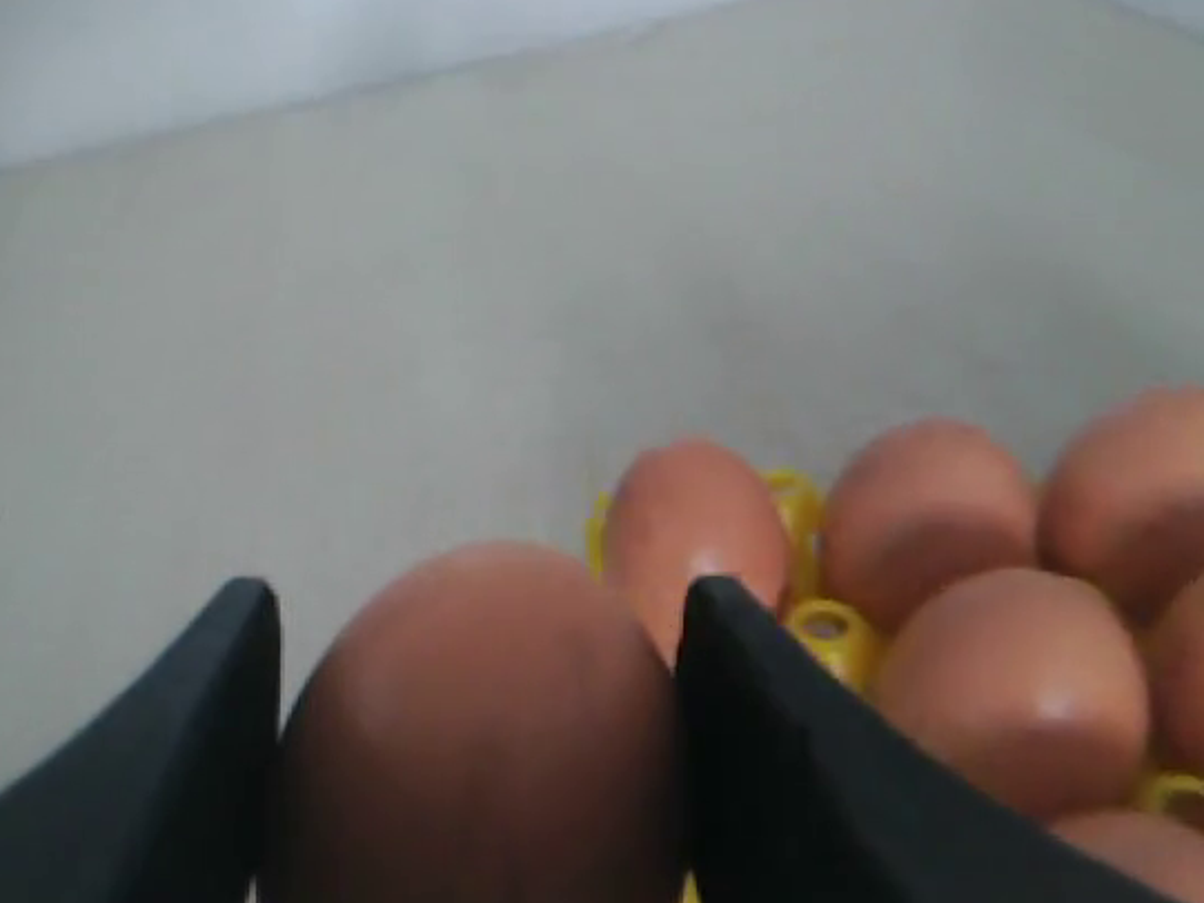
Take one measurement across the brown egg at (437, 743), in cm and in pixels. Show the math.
True size ≈ 3.8 cm
Endpoints: (281, 743), (682, 743)
Size in the image = 682 - 281 = 401 px
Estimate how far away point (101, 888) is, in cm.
6.7
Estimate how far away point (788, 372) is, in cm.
39.6
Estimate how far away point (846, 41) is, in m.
0.693
